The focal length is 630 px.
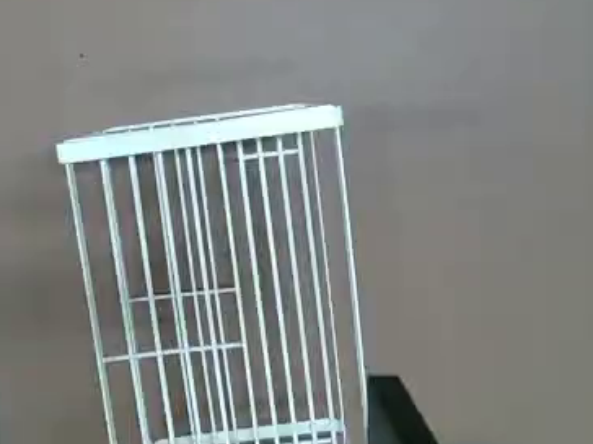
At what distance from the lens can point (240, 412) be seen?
1.988 ft

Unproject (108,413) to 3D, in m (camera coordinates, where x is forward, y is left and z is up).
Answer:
(0.459, 0.137, -0.139)

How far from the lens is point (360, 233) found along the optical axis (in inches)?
23.04

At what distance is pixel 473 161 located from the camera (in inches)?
22.98

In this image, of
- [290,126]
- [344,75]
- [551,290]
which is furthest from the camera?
[551,290]

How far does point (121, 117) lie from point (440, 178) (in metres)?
0.291

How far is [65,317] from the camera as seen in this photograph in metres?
0.569

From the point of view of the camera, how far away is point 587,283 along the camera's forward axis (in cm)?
61.8

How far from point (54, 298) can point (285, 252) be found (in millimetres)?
215

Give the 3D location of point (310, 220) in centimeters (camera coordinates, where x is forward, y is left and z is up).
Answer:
(52.9, -1.0, 0.2)

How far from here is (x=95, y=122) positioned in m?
0.538

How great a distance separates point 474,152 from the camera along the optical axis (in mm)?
582

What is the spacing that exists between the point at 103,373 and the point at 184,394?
159mm

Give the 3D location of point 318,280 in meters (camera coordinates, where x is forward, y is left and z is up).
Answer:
(0.589, -0.018, -0.052)

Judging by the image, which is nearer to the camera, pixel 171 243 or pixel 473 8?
pixel 171 243

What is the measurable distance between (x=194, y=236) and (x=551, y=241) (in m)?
0.324

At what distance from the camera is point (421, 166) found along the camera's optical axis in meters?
0.579

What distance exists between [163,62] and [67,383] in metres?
0.309

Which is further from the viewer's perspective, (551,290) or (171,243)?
(551,290)

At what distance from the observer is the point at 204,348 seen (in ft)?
1.875

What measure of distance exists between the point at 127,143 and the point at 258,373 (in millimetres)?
302

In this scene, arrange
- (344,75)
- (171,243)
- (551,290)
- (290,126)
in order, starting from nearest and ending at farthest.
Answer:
1. (290,126)
2. (171,243)
3. (344,75)
4. (551,290)
